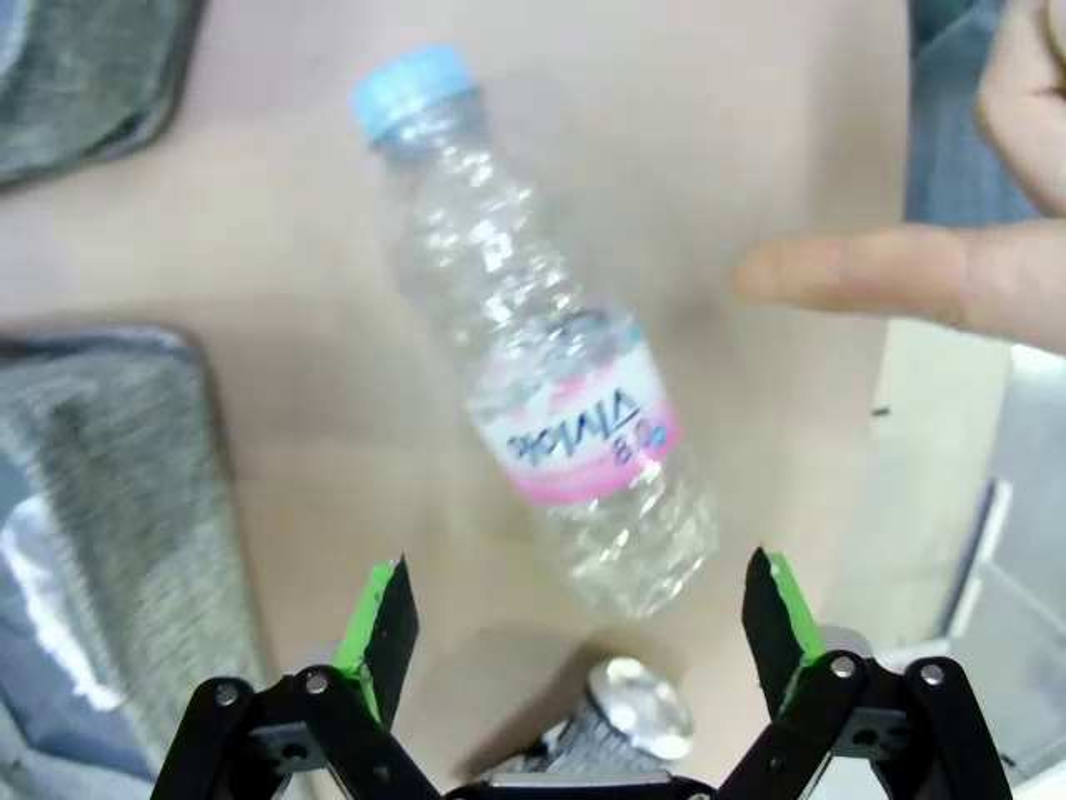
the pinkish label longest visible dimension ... 44 millimetres
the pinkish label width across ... 30 millimetres
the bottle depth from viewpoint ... 140 millimetres
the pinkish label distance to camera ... 142 millimetres
